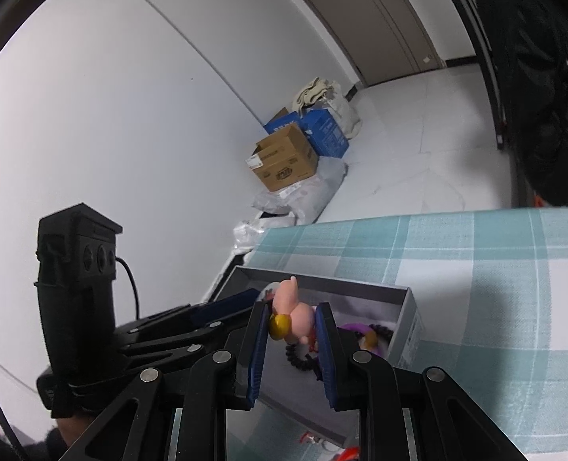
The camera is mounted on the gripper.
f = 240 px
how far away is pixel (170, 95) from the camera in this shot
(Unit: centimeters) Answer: About 90.0 cm.
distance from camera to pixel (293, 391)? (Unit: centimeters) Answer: About 17.5 cm.
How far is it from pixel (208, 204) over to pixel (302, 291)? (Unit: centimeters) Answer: About 93.5 cm.
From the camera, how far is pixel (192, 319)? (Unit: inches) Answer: About 6.6 in.
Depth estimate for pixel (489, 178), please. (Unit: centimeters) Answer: About 62.2 cm.
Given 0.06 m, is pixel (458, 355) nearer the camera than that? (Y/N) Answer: N.
